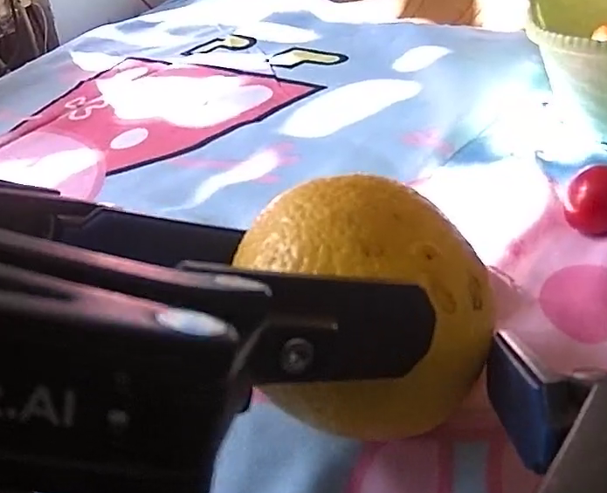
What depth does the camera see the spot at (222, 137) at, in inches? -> ~13.4 in
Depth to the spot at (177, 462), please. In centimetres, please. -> ~7.1 cm
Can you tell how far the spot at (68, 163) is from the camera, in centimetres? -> ~34.7 cm
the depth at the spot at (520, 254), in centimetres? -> ~21.7 cm
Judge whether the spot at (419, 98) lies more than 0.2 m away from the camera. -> yes
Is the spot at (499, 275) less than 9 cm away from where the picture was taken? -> no
